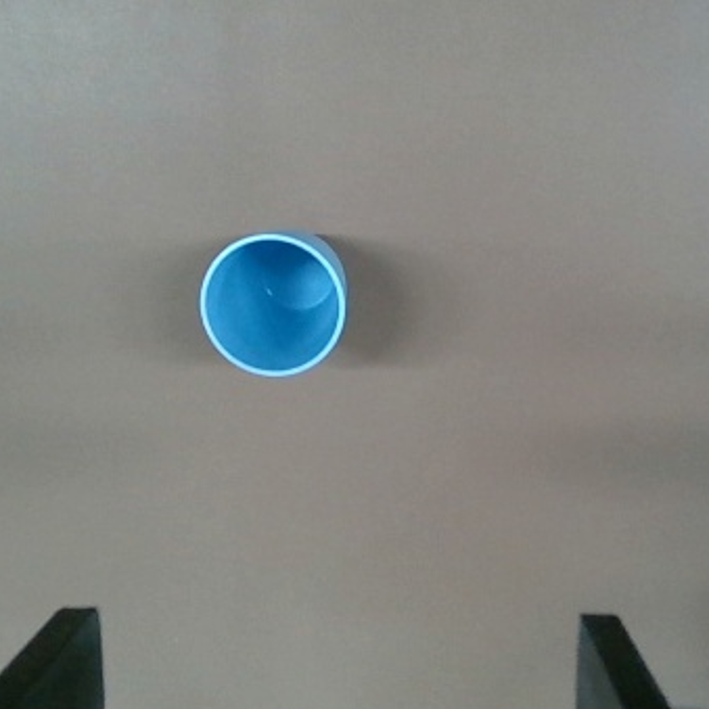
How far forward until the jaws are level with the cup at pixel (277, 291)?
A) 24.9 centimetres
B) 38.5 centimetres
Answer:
B) 38.5 centimetres
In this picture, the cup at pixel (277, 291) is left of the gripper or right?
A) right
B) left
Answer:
B) left
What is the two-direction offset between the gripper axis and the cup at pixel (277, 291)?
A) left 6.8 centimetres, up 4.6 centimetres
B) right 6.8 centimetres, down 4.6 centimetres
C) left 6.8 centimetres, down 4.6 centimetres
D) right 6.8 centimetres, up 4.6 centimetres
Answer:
A) left 6.8 centimetres, up 4.6 centimetres
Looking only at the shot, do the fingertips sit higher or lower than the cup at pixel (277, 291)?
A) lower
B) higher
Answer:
A) lower
